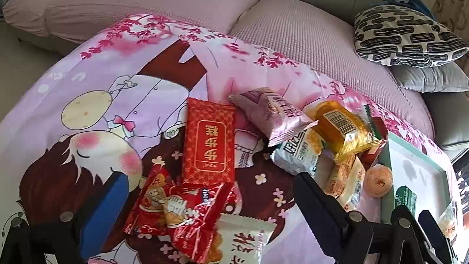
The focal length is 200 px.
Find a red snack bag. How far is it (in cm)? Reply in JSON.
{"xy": [209, 137], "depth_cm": 21.9}
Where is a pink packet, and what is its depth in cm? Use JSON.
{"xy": [277, 118], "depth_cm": 19.6}
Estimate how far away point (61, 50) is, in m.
0.650
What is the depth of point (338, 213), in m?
0.066
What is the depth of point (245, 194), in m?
0.195
